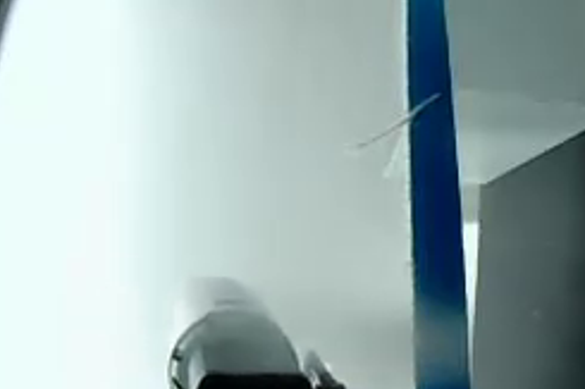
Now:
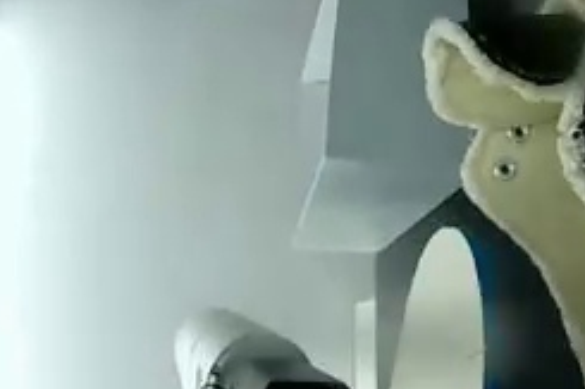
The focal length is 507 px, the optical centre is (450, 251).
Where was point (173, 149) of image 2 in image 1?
[258, 61]
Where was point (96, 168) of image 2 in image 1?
[176, 84]
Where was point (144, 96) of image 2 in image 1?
[226, 9]
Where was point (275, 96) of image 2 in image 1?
[369, 6]
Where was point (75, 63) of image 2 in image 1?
out of view
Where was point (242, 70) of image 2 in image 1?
out of view
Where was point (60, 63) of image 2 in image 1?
out of view
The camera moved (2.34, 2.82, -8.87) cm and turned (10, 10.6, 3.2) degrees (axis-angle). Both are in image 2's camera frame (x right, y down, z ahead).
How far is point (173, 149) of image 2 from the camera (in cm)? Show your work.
Match in image 1: (258, 61)
Lens distortion: too large to triangulate
Estimated depth ≈ 141.6 cm
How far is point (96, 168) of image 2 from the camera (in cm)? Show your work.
Match in image 1: (176, 84)
Lens distortion: too large to triangulate
Estimated depth ≈ 130.4 cm
